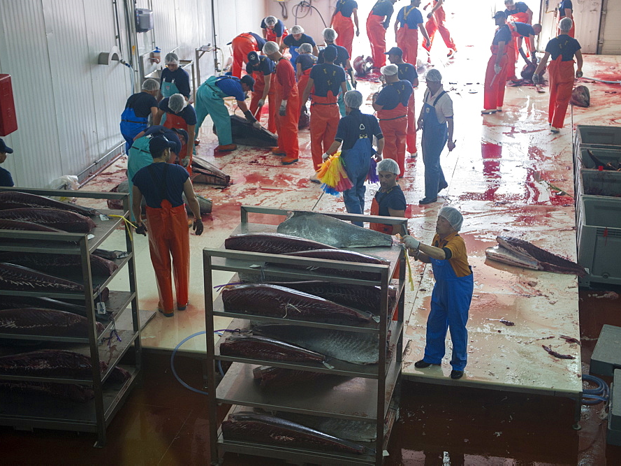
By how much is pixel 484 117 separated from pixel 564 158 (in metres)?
2.68

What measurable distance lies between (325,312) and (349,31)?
1343 centimetres

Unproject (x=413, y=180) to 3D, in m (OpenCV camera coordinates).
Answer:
(1.62, -0.82, 10.70)

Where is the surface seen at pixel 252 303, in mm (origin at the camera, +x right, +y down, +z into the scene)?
(-396, 482, 4664)

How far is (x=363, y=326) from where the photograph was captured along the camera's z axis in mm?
4509

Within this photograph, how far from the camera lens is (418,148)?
12.7m

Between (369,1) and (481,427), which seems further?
(369,1)

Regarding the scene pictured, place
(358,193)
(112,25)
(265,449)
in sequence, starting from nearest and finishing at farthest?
(265,449), (358,193), (112,25)

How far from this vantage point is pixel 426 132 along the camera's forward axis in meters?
9.32

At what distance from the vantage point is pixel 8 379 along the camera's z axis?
550 cm

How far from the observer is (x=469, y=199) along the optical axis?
9954 millimetres

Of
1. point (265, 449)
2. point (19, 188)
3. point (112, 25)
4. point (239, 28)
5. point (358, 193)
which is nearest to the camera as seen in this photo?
point (265, 449)

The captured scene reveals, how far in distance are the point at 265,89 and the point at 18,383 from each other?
746cm

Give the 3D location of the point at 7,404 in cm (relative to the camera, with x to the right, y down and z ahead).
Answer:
(-248, 140, 562)

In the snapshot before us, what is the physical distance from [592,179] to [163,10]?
8702 millimetres

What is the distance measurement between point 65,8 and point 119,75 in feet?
6.69

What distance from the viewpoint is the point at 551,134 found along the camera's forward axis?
12769 millimetres

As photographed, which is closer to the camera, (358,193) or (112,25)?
(358,193)

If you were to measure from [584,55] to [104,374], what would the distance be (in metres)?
18.4

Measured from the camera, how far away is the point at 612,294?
768 centimetres

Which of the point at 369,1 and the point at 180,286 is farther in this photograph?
the point at 369,1

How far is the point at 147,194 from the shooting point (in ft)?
20.5

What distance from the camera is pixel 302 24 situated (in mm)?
21222
